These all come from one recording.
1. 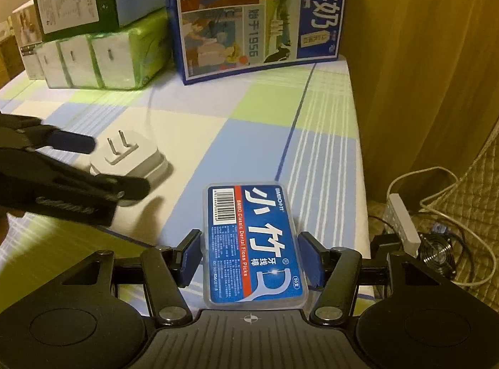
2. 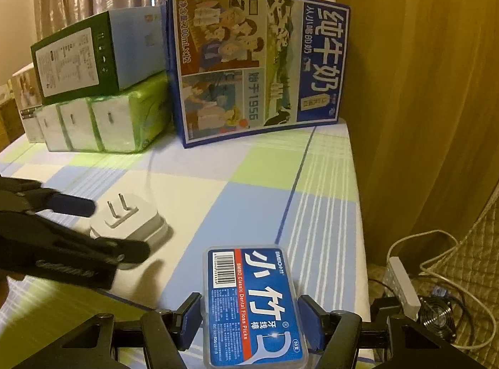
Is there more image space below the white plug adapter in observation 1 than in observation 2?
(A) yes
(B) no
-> A
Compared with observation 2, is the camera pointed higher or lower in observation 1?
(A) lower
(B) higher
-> A
